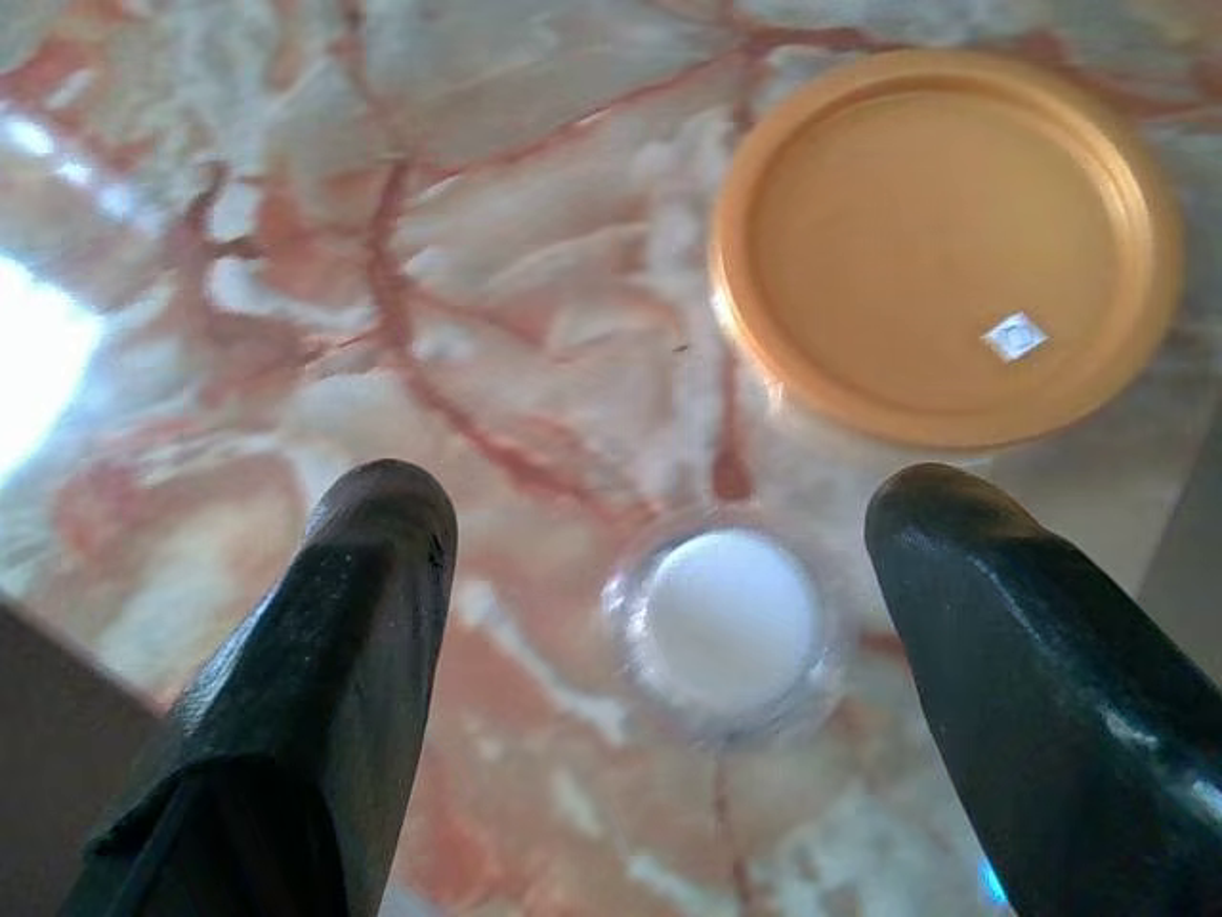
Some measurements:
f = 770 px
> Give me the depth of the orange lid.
19.5 centimeters
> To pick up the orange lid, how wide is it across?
11.2 centimeters
